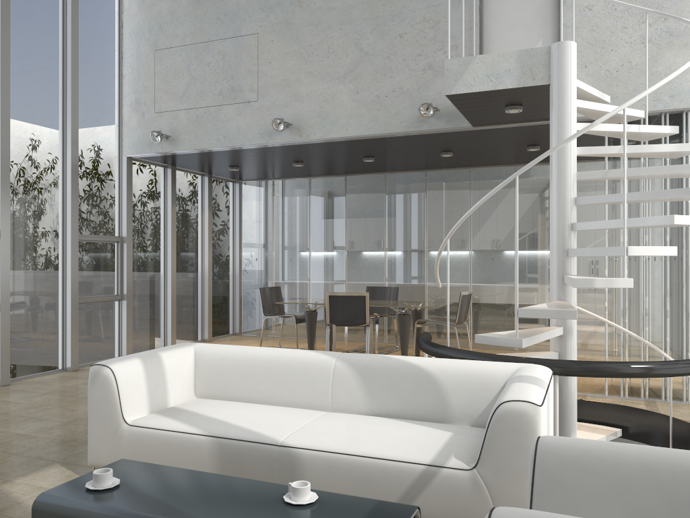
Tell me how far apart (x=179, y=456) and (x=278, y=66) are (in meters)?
5.03

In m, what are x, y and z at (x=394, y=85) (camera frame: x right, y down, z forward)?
(0.54, -1.89, 6.50)

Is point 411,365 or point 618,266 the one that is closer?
point 411,365

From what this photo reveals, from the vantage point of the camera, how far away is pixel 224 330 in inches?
402

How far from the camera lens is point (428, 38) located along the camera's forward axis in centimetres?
636

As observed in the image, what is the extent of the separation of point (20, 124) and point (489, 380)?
5.83 m

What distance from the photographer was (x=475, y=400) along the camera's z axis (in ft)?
11.1

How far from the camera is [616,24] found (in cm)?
567

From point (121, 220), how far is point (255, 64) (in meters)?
2.74

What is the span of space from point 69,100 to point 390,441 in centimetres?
601

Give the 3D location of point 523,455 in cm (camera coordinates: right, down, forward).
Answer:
(78, 86, 261)

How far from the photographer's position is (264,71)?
7.12m

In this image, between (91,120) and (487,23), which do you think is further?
(91,120)

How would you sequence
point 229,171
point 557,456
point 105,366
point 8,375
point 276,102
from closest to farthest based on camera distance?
point 557,456
point 105,366
point 8,375
point 276,102
point 229,171

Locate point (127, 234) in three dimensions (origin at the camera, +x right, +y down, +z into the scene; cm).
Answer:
(-288, -33, 792)

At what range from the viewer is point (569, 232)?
15.1 ft

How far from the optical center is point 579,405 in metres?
5.65

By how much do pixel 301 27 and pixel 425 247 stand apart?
3774 mm

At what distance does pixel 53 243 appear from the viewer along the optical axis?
274 inches

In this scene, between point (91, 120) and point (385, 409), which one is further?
point (91, 120)

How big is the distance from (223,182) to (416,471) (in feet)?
26.6

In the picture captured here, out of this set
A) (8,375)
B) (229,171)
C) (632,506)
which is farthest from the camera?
(229,171)

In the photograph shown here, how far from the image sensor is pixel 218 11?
7362 millimetres
